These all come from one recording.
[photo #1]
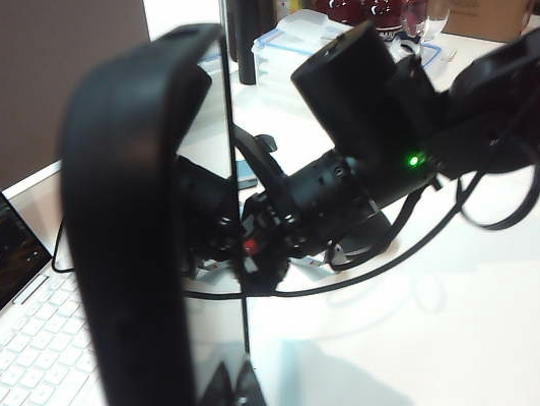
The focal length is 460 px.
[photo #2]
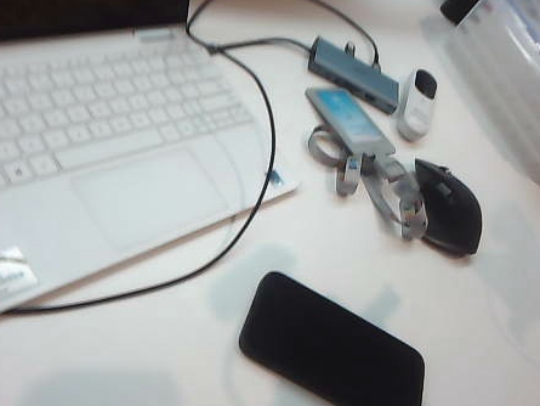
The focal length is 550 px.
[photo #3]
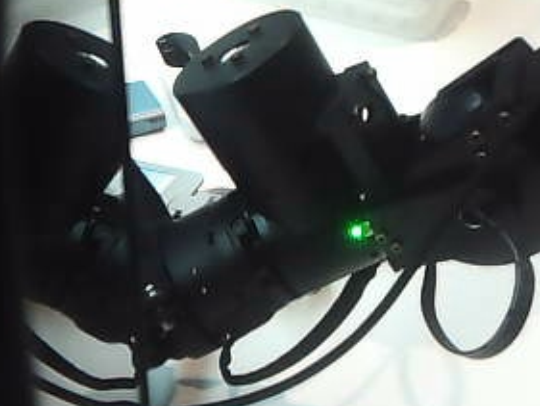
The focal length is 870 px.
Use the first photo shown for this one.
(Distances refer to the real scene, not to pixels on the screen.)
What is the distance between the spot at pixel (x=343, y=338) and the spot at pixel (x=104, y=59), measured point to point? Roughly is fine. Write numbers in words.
Fifty-one centimetres.

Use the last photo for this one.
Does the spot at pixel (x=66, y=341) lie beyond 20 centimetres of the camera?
Yes.

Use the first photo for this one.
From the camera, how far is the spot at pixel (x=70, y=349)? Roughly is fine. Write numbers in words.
Forty-three centimetres.

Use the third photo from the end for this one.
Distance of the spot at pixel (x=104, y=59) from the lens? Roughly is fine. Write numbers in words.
Sixty-six centimetres.

